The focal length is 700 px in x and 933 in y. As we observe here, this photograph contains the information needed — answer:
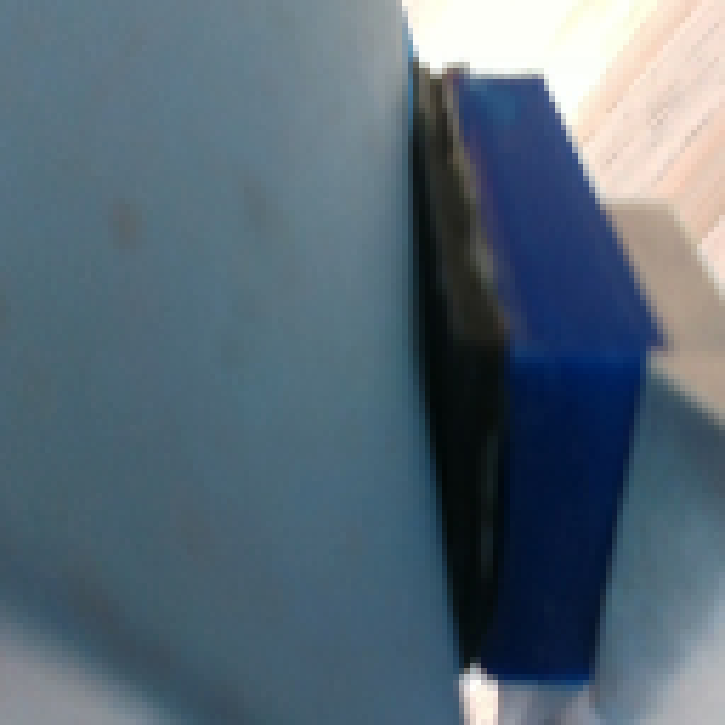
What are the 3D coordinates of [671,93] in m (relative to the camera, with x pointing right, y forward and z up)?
(0.122, 0.281, 0.080)

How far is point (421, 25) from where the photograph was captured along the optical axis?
9.97 inches

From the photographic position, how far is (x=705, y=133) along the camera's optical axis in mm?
290

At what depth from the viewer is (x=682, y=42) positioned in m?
0.274

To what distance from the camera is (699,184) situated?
29.9 centimetres

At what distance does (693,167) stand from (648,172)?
20 mm

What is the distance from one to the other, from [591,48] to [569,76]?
11 millimetres

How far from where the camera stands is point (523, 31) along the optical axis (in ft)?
0.855

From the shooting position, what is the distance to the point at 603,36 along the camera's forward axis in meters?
0.267

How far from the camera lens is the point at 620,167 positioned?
289mm

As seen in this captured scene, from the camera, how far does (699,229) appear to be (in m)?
0.307

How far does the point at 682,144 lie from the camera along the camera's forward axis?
0.953ft

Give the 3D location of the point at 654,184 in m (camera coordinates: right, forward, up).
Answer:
(0.121, 0.295, 0.055)

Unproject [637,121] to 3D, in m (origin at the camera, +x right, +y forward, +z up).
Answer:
(0.110, 0.283, 0.072)
